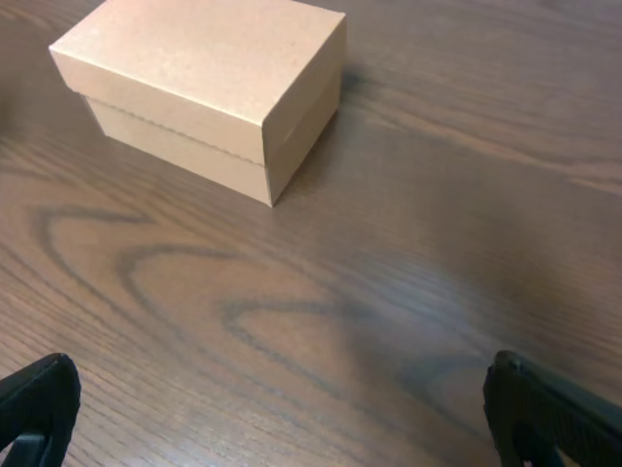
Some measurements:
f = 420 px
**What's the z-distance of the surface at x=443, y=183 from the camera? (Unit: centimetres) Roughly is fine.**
It's about 37 centimetres away.

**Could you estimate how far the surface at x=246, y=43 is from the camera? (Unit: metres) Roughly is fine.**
About 0.31 metres from the camera.

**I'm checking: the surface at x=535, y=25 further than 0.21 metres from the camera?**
yes

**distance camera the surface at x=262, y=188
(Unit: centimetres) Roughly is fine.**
About 33 centimetres.

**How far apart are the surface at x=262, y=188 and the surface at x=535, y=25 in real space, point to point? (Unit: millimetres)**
approx 376 millimetres

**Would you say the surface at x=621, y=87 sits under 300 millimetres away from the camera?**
no

